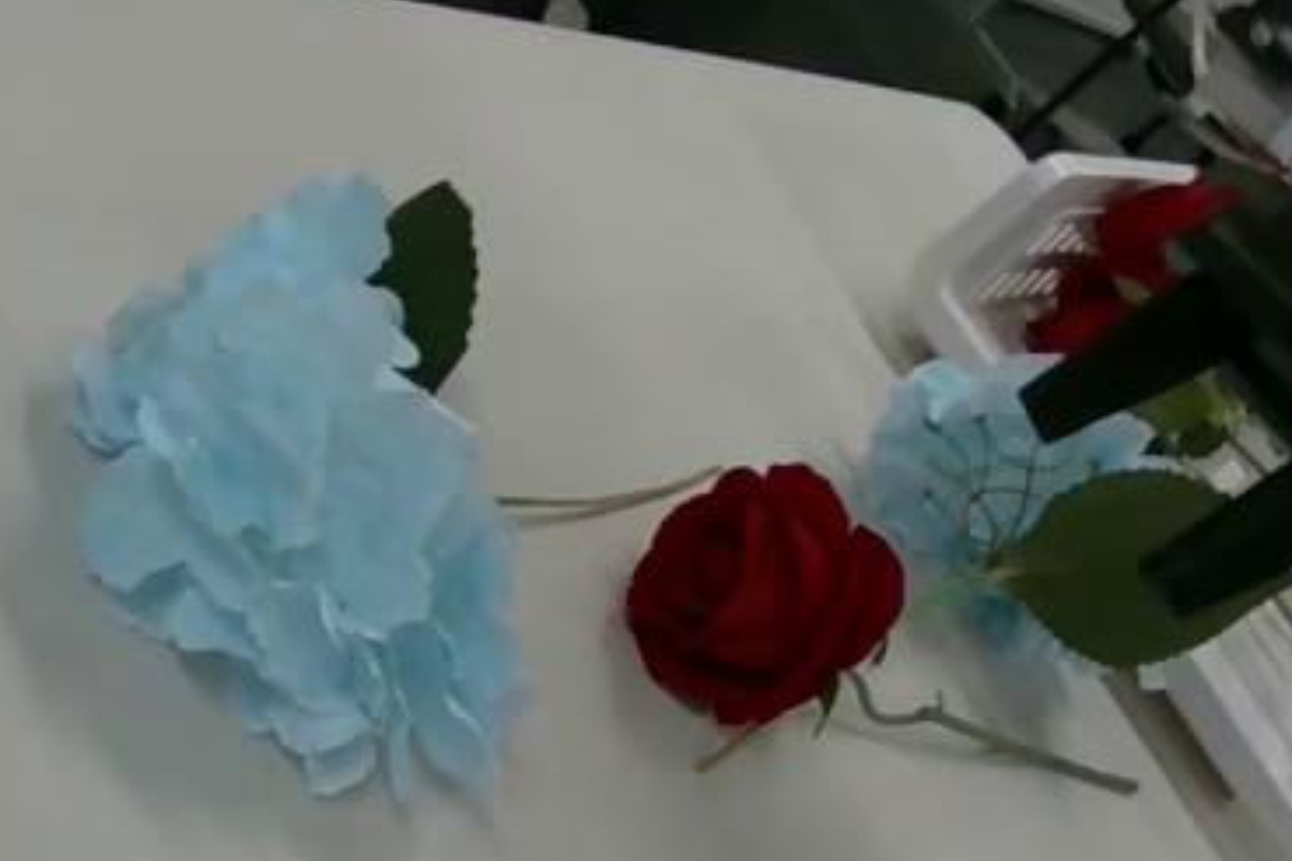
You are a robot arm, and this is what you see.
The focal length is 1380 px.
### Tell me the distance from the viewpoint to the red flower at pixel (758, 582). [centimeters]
approx. 44.3 centimeters

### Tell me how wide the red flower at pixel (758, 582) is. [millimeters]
approx. 86 millimeters

